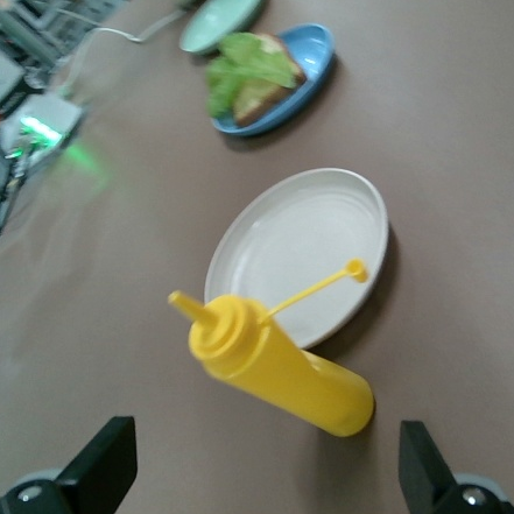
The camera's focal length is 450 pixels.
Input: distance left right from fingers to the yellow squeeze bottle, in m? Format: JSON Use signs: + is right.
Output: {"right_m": -0.017}
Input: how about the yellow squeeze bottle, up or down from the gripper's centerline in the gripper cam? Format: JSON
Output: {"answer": "up"}
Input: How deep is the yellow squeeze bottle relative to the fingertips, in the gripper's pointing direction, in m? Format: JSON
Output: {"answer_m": 0.059}
